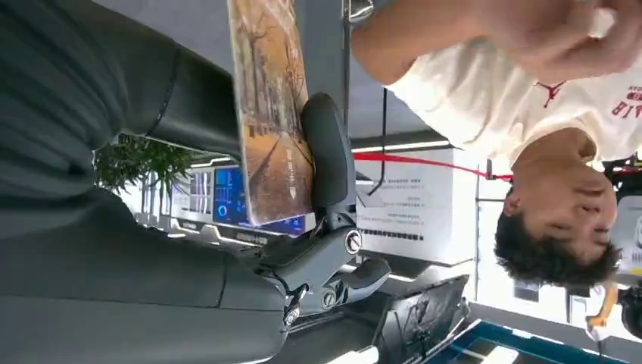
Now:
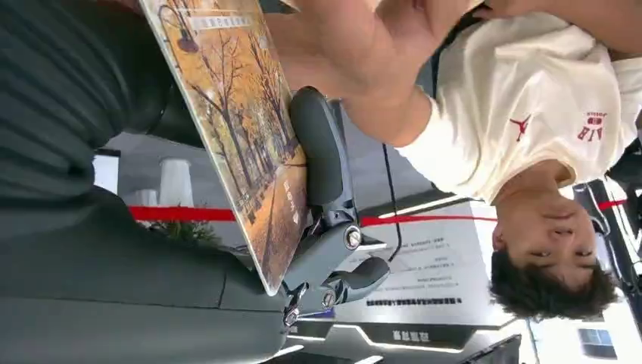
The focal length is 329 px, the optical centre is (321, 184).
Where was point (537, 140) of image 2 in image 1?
[567, 108]
